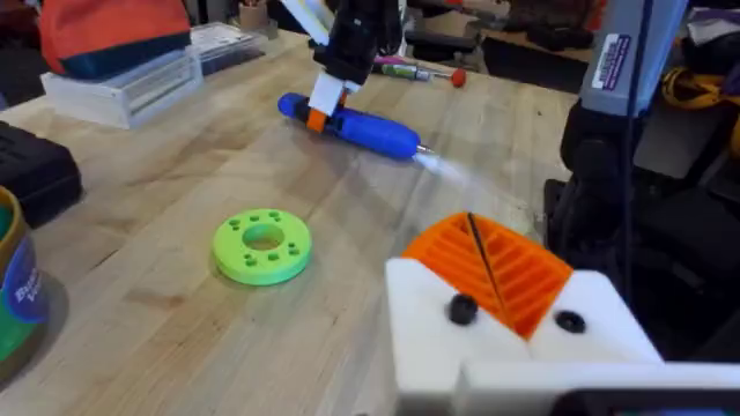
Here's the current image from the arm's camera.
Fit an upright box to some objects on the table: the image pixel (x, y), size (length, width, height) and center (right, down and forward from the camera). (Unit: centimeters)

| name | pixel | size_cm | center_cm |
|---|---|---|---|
| green plastic ring | [258, 246] | [8.3, 8.1, 2.1] | [-9.8, 3.8, 38.7] |

